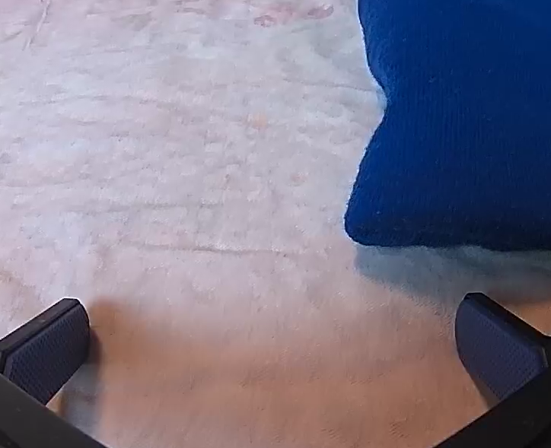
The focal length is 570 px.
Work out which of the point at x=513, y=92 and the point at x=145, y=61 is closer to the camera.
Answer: the point at x=513, y=92
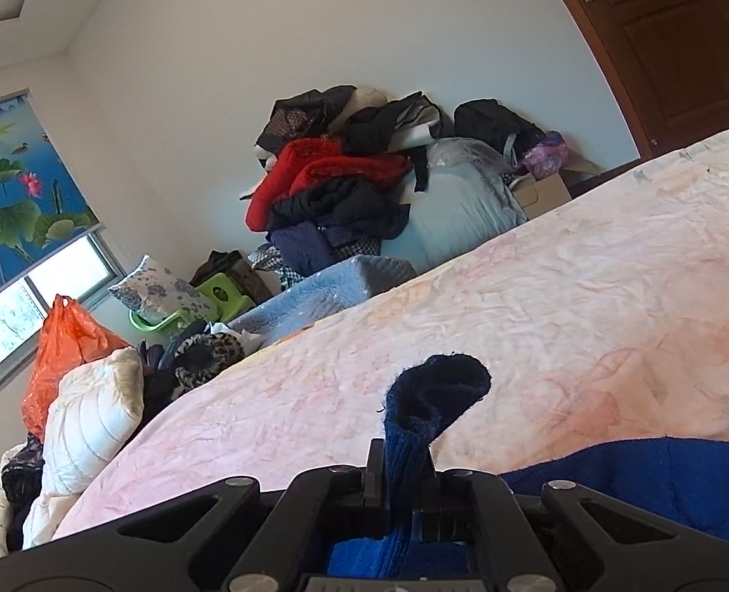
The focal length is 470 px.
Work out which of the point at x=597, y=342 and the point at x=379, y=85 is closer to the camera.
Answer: the point at x=597, y=342
